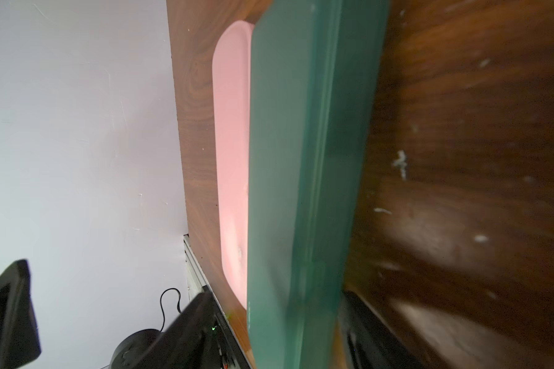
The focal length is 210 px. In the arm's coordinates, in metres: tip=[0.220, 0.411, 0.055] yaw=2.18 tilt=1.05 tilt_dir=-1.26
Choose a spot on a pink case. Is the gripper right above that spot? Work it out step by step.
Pink case: pixel (231, 62)
Where the gripper would land: (285, 303)
Error right in the picture ≈ -0.095 m
Error up in the picture ≈ 0.125 m
Picture right, in the arm's axes = (cos(yaw), sin(yaw)) = (cos(2.18), sin(2.18)) = (-0.572, 0.820)
Picture up, in the arm's axes = (-sin(yaw), cos(yaw)) = (-0.820, -0.572)
Move = error right × picture right + error up × picture up = -0.095 × (-0.572, 0.820) + 0.125 × (-0.820, -0.572) = (-0.048, -0.149) m
Goal = tip + move = (0.220, 0.411) + (-0.048, -0.149) = (0.172, 0.262) m
Distance to move = √((-0.048)² + (-0.149)²) = 0.157 m
Lined up (within 0.02 m)? 0.157 ≥ 0.02, so no
